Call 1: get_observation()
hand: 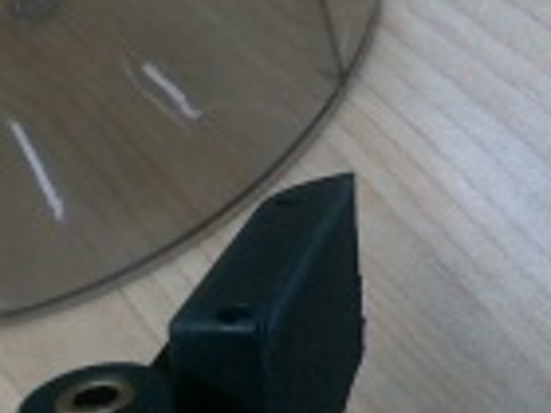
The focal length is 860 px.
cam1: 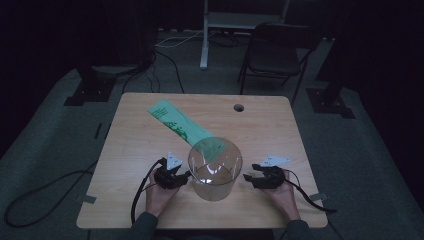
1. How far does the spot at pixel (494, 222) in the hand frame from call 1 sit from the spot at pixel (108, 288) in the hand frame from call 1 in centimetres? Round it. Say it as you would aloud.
six centimetres
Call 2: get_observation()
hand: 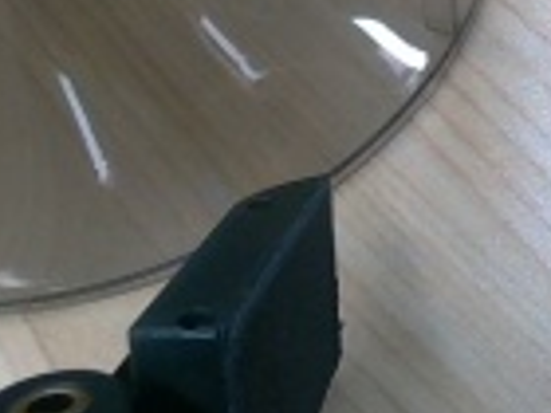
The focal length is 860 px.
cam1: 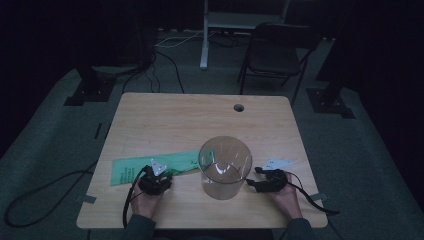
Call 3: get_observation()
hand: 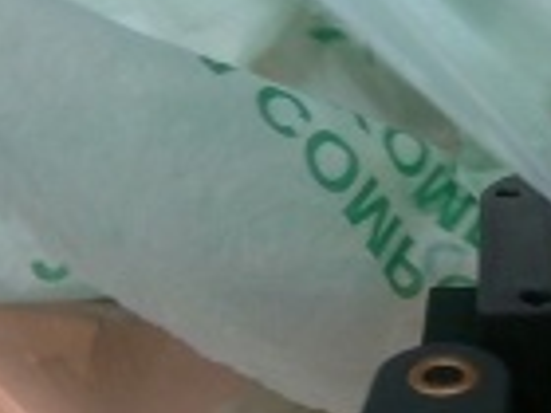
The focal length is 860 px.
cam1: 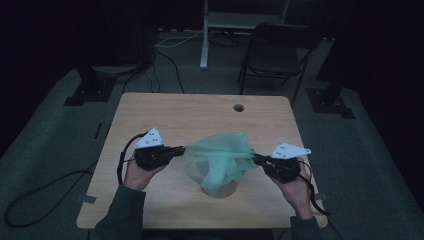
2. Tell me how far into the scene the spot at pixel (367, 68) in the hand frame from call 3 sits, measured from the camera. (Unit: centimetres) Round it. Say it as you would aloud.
thirteen centimetres
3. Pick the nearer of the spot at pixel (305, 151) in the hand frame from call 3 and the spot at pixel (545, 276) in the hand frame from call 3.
the spot at pixel (545, 276) in the hand frame from call 3
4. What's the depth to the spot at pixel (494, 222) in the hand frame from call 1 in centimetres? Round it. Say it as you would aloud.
thirteen centimetres
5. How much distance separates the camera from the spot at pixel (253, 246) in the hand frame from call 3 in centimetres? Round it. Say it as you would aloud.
twelve centimetres
